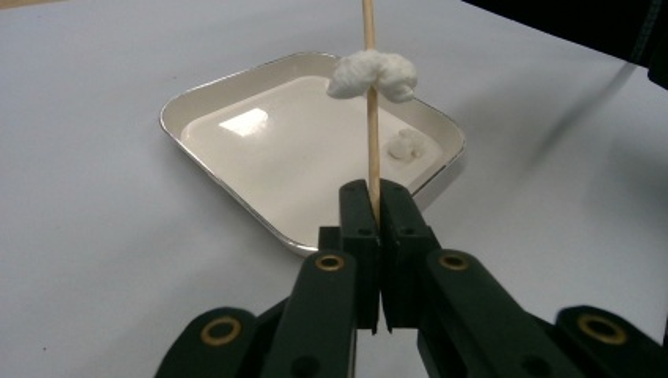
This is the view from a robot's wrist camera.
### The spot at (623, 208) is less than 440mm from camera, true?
Yep.

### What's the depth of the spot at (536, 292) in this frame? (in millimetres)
The spot at (536, 292) sits about 170mm away.

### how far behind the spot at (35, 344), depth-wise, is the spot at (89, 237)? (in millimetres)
The spot at (89, 237) is farther by 33mm.

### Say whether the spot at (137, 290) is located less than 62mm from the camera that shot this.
Nope.

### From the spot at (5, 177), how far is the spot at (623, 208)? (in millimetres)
About 362mm.

